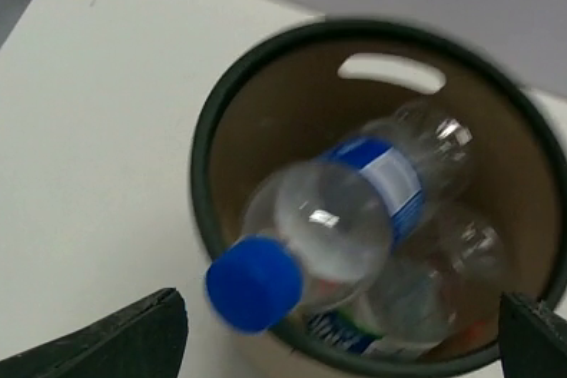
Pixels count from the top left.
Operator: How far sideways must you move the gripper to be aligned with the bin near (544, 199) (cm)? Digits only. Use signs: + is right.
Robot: 10.5
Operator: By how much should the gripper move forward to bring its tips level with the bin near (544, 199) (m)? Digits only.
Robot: 0.129
